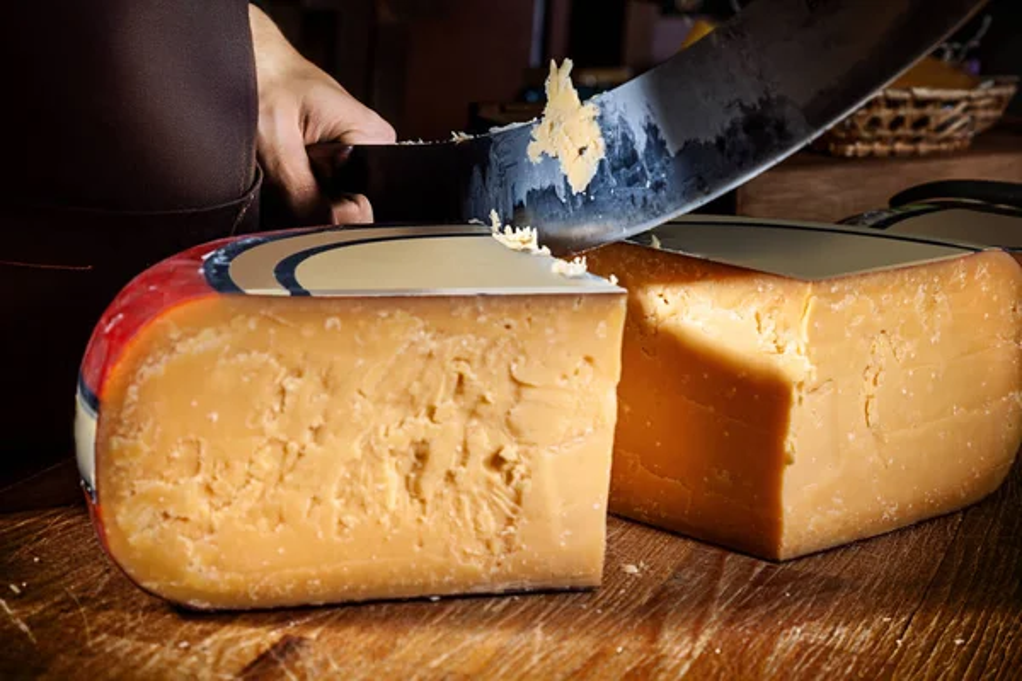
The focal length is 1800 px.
Question: i need the depth for the wedge of cheese at (353, 421)
(a) 8.1 cm
(b) 15.9 cm
(c) 60.8 cm
(d) 31.1 cm
Answer: (c)

Question: I'm curious how long the wedge of cheese at (353, 421) is.
(a) 18.0 cm
(b) 10.3 cm
Answer: (a)

